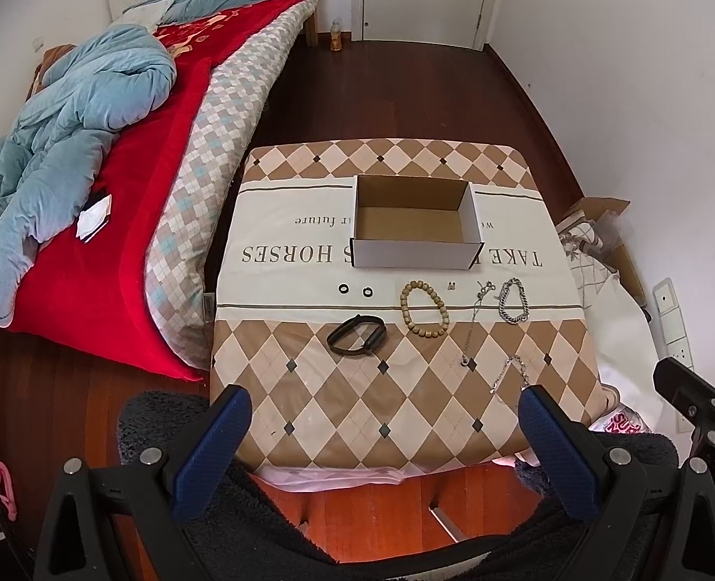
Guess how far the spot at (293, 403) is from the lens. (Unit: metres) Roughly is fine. 0.39 m
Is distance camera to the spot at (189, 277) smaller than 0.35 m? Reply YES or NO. NO
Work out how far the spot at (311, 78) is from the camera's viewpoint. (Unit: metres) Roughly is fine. 1.52 m
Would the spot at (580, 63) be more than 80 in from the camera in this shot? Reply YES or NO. NO
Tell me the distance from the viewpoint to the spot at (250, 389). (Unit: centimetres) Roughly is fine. 40 cm
